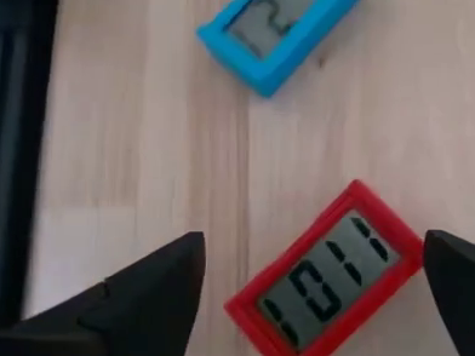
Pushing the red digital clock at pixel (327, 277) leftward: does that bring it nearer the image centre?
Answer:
Yes
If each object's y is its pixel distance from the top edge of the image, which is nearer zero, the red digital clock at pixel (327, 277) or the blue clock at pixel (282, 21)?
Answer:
The blue clock
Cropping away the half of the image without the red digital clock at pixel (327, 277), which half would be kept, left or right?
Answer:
Right
